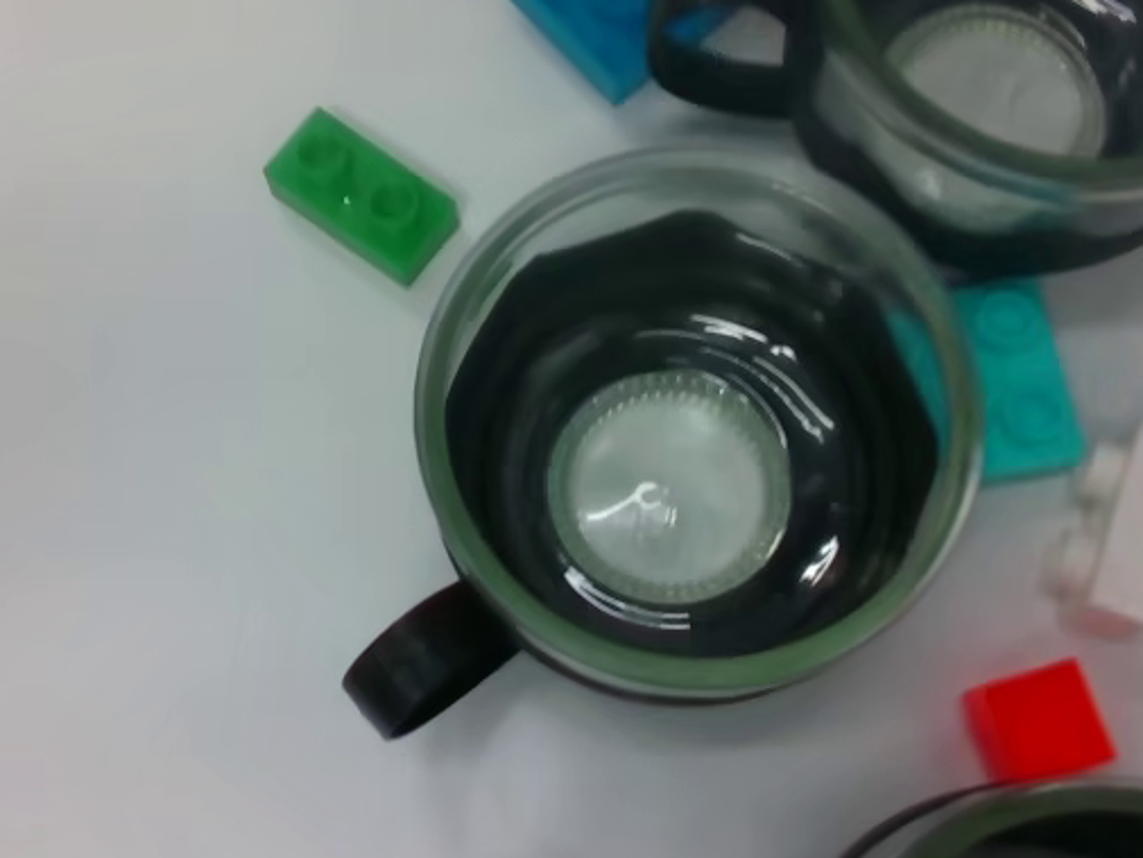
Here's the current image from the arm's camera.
Q: What would you say the width of the small green block @ column 331, row 175 is?
A. 3.6 centimeters
B. 15.7 centimeters
C. 7.6 centimeters
D. 1.8 centimeters
A: D
Q: What's the overall length of the small green block @ column 331, row 175?
A. 3.4 centimeters
B. 5.8 centimeters
A: A
